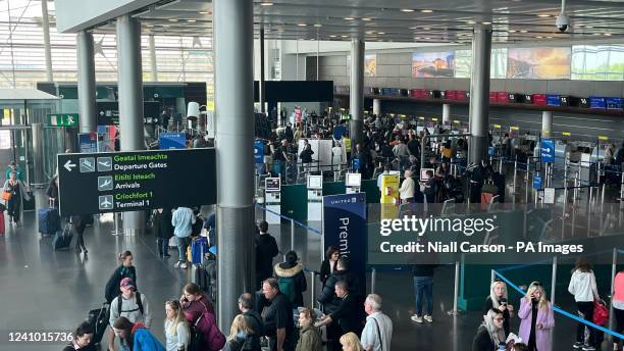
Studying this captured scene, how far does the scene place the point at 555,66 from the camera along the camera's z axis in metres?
29.7

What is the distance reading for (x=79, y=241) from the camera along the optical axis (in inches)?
580

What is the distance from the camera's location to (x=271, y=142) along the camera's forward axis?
24.1 m

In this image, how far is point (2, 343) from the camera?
982cm

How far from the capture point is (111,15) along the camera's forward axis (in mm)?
15383

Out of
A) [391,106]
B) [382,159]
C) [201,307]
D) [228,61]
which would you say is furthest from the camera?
[391,106]

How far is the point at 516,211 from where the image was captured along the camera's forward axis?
43.9ft

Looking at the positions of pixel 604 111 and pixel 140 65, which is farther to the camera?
pixel 604 111

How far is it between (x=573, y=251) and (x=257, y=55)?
37771mm

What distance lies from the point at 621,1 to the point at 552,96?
15891mm

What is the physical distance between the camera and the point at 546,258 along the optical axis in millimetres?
12789

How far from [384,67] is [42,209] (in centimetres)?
2815

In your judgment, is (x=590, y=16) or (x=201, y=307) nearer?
(x=201, y=307)

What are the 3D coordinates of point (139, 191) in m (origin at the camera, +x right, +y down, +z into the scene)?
(-2.31, 0.21, 9.55)

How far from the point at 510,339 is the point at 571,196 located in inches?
597

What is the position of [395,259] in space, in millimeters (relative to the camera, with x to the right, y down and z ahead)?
(1554, 1573, 13344)

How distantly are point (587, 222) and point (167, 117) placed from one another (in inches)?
822

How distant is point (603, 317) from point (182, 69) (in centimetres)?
3601

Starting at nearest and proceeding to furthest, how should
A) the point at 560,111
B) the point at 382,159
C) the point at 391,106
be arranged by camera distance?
the point at 382,159 → the point at 560,111 → the point at 391,106

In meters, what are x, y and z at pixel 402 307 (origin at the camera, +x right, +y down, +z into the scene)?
(1.43, 2.10, 11.34)

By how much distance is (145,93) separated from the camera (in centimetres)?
3198

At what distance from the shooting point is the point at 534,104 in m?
29.7

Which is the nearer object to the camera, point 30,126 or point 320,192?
point 320,192
